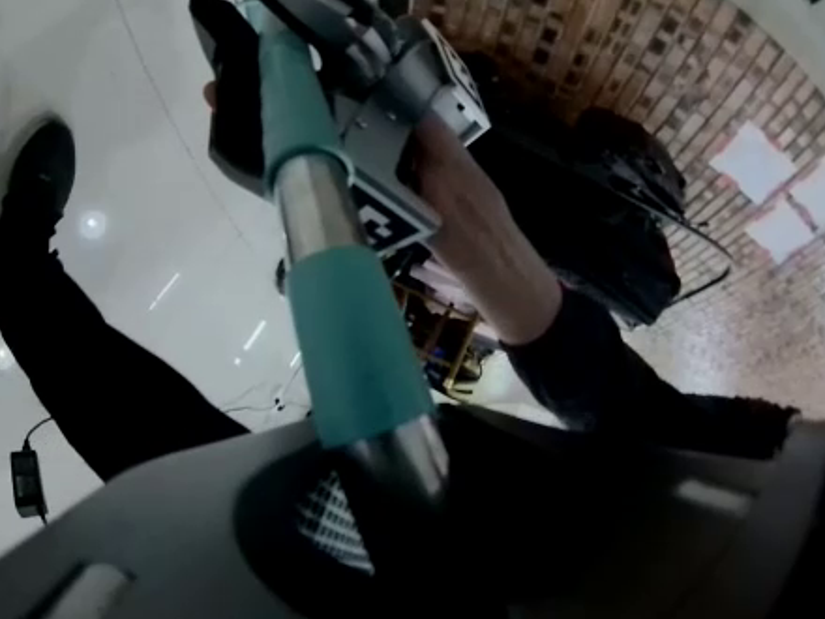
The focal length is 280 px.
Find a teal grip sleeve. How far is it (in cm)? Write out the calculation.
Position in the image: (364, 381)
Opposite edges: (320, 254), (380, 432)
Span in the image = sqrt((380 - 320)^2 + (432 - 254)^2) = 188 px
Actual span ≈ 6.0 cm
Distance = focal length * actual span / span in the image = 280 * 6.0 / 188 = 8.9 cm
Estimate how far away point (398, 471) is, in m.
0.075
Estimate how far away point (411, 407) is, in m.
0.083
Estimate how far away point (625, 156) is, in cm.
47.7
